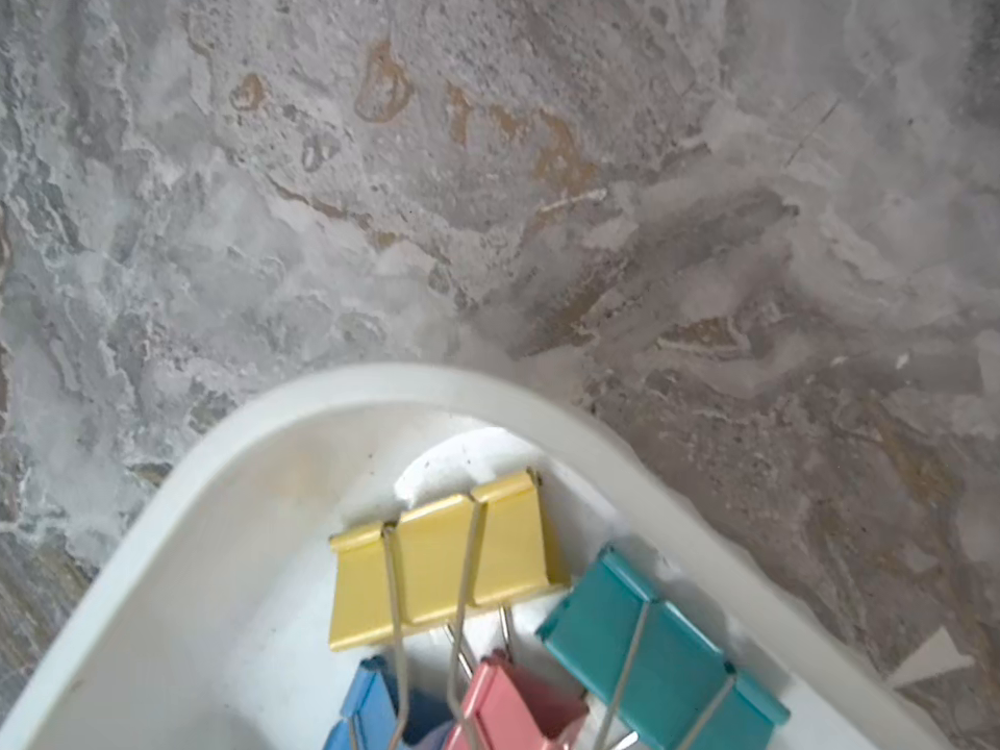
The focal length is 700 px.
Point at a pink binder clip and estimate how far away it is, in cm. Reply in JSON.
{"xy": [524, 716], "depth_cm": 15.7}
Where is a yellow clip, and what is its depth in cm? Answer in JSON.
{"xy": [517, 573], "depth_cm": 14.7}
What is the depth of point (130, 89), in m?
0.167
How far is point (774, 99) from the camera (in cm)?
14.2
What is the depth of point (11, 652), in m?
0.194
